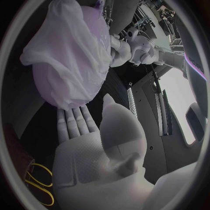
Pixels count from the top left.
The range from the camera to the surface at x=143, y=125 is 4.4 feet.
